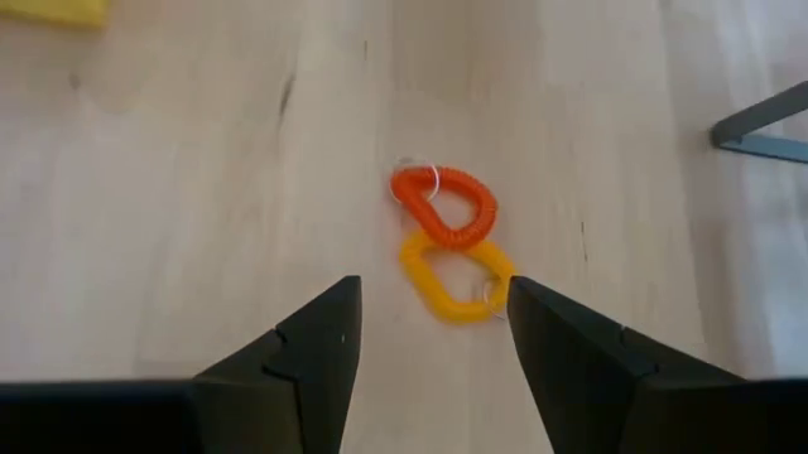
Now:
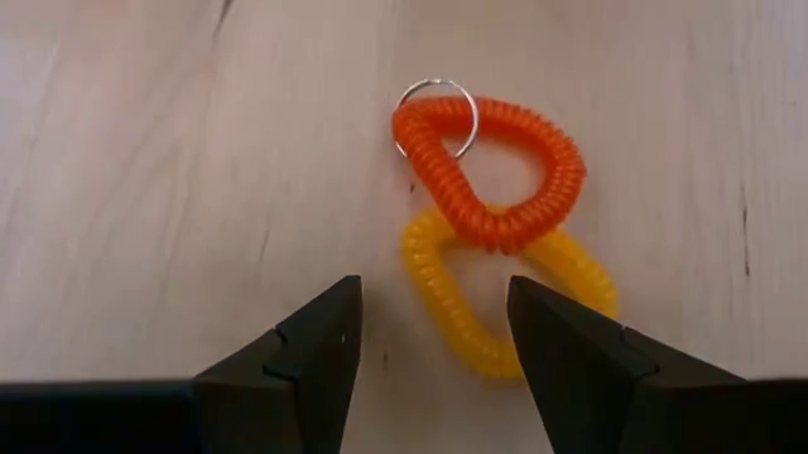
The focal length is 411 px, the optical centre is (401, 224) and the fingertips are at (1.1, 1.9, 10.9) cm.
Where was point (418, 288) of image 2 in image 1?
[411, 276]
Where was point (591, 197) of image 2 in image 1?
[502, 220]
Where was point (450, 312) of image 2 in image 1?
[431, 289]
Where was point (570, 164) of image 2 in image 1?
[489, 203]
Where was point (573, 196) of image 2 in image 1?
[493, 220]
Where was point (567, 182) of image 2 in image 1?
[489, 213]
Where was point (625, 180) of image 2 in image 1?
[519, 211]
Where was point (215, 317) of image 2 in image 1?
[293, 299]
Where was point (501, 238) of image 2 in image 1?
[459, 245]
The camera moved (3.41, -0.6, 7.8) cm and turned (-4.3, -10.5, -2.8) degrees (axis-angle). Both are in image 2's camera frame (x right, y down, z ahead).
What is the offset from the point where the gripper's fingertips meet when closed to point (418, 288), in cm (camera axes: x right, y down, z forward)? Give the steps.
Same point in image 1: (411, 276)
Lens distortion: small
With the camera's turn undone = (411, 276) rotated by (4.3, 10.5, 2.8) degrees = (485, 248)
Disparity in x = 485 − 418 = 67 px
Pixels from centre = 485 − 401 = 84 px
Depth = (focal length × move right − pixels from centre × move ahead) ÷ disparity = (411 × 3.41 − 84 × 7.8) ÷ 67 = (1401.51 − 655.2) ÷ 67 = 746.31 ÷ 67 = 11.1 cm
Right of the camera = (x − centre x) × depth ÷ focal length = (418 − 401) × 11.1 ÷ 411 = 0.5 cm
Down from the camera = (y − centre y) × depth ÷ focal length = (288 − 224) × 11.1 ÷ 411 = 1.7 cm
From the fingertips = (right, down, depth) − fingertips = (0.5, 1.7, 11.1) − (1.1, 1.9, 10.9) = (-0.6, -0.2, 0.2) cm
Is that point where the fingertips would close? yes
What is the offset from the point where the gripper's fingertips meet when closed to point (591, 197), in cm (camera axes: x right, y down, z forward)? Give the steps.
Same point in image 1: (502, 220)
Lens distortion: small
With the camera's turn undone = (502, 220) rotated by (4.3, 10.5, 2.8) degrees = (588, 195)
Disparity in x = 588 − 591 = -3 px, too small to triangulate
Depth ≈ 12.0 cm
Right of the camera = (x − centre x) × depth ÷ focal length = (591 − 401) × 12.0 ÷ 411 = 5.5 cm
Down from the camera = (y − centre y) × depth ÷ focal length = (197 − 224) × 12.0 ÷ 411 = -0.8 cm
From the fingertips = (right, down, depth) − fingertips = (5.5, -0.8, 12.0) − (1.1, 1.9, 10.9) = (4.4, -2.7, 1.1) cm
Is that point where the fingertips would close? no
